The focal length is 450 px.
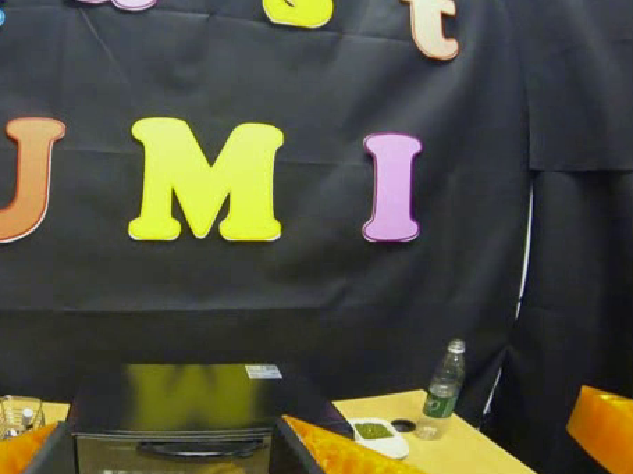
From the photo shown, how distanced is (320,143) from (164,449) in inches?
30.88

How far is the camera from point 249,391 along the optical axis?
50.4 cm

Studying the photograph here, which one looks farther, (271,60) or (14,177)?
(271,60)

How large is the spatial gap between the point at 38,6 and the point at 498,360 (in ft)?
4.885

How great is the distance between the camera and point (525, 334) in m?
1.076

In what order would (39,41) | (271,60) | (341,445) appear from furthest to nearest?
(271,60) > (39,41) > (341,445)

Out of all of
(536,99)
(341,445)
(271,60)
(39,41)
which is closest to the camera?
(341,445)

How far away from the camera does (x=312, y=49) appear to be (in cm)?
96.0

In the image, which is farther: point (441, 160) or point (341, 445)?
point (441, 160)

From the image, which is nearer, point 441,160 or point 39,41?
point 39,41

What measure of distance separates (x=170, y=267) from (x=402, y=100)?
2.360 ft

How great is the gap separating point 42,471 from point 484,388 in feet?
4.107

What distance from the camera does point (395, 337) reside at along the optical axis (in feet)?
3.535

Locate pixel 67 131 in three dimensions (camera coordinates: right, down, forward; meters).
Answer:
(-0.463, -0.237, 0.729)

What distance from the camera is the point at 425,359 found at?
1.094m

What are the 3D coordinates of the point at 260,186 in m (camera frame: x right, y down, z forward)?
(-0.114, -0.119, 0.920)

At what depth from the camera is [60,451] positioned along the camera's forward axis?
11.0 centimetres

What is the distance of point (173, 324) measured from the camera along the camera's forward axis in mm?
835

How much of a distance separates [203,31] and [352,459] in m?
0.955

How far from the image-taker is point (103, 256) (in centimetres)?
77.2

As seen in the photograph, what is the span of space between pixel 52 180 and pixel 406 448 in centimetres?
83.9

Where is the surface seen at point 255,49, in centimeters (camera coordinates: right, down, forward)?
(-11.1, -47.1, 90.1)

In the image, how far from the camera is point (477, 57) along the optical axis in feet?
3.510
